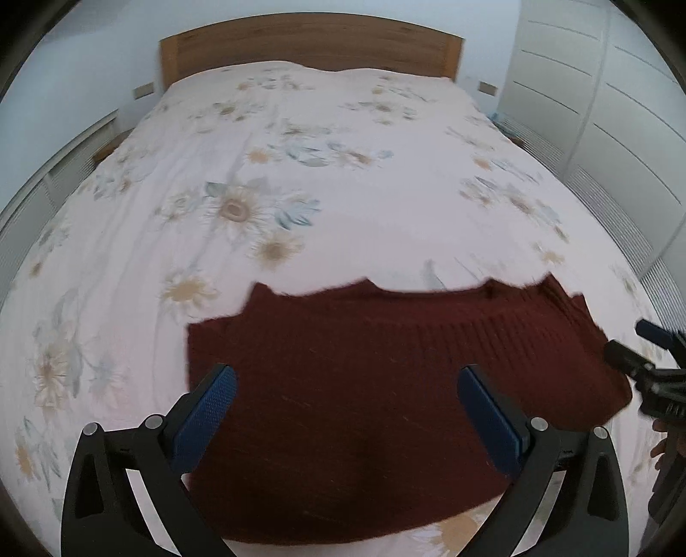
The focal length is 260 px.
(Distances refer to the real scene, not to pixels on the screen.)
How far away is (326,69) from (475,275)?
1413 millimetres

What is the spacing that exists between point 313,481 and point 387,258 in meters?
0.255

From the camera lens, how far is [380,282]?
296 millimetres

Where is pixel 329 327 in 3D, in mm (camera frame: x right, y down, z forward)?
(-15, 35, 244)

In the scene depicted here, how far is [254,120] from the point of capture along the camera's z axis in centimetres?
62.9

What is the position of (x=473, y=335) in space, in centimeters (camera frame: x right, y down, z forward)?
(13.7, 4.9, 25.5)

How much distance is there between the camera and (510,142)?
821mm

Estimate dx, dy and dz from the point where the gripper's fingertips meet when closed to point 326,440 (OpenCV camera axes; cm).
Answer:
(-1.5, 8.6, 5.5)

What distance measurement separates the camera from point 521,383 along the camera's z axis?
0.223m

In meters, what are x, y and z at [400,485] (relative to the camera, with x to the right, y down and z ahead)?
(0.044, 0.156, 0.165)

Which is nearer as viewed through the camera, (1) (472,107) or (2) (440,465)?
(2) (440,465)

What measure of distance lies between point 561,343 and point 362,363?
260 mm

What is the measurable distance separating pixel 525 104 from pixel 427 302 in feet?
6.454

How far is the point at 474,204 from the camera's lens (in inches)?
16.92

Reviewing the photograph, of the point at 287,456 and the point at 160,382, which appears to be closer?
the point at 287,456

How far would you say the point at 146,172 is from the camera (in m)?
0.447

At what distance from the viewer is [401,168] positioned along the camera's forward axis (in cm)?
48.4

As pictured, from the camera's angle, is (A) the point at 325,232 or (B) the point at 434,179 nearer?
(A) the point at 325,232

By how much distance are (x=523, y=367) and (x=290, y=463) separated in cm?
25.2

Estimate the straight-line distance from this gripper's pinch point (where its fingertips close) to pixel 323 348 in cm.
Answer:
10.5

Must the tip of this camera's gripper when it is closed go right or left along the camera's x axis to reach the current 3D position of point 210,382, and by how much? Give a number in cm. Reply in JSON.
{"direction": "left", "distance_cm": 5.0}

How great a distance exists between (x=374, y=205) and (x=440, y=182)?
0.180 metres

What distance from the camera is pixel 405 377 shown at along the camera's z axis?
0.225 m

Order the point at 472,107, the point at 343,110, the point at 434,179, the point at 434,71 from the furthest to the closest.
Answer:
the point at 434,71, the point at 472,107, the point at 343,110, the point at 434,179

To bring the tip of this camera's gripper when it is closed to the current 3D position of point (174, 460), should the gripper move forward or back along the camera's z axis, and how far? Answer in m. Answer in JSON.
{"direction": "back", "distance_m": 0.080}

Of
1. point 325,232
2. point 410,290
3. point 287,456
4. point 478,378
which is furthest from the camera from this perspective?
point 325,232

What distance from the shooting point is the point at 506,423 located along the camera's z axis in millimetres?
65
